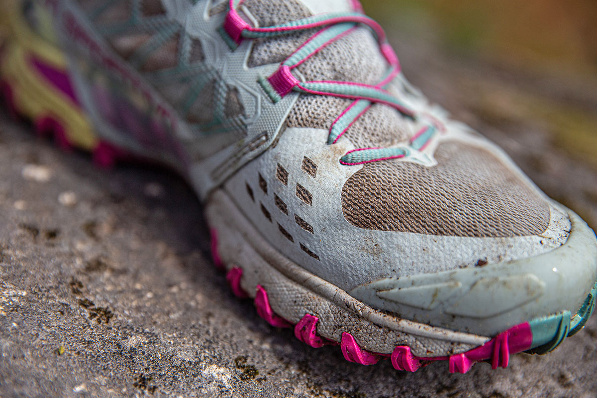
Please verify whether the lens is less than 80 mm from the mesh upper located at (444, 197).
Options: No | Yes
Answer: No
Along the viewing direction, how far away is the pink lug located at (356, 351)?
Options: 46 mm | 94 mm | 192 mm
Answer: 192 mm
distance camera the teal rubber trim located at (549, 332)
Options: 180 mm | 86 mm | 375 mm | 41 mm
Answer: 180 mm
